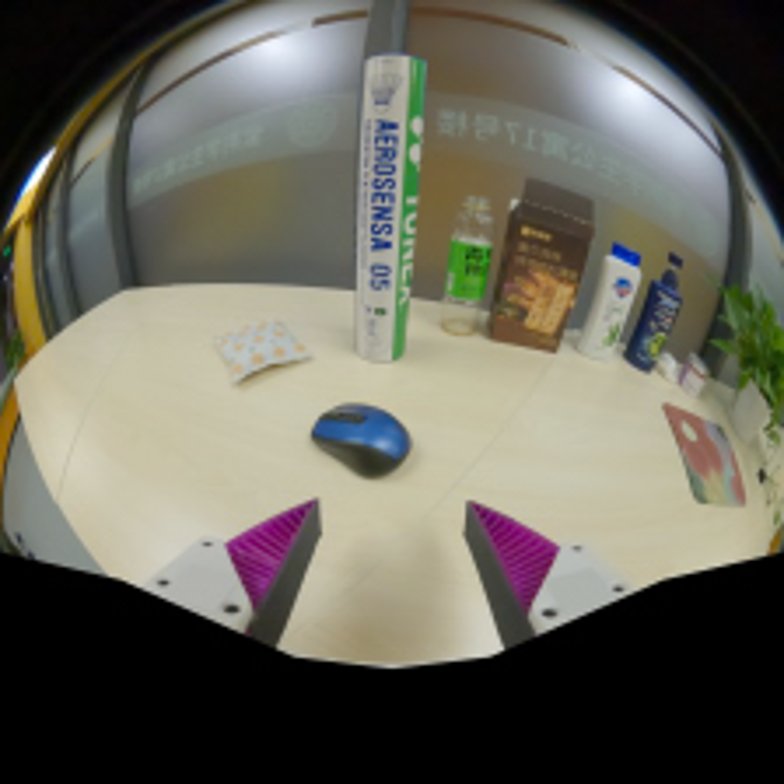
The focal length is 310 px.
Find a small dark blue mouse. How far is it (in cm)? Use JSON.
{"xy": [372, 442], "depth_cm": 24.9}
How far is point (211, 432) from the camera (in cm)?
28.1
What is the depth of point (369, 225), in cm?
28.3
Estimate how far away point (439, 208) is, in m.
0.521
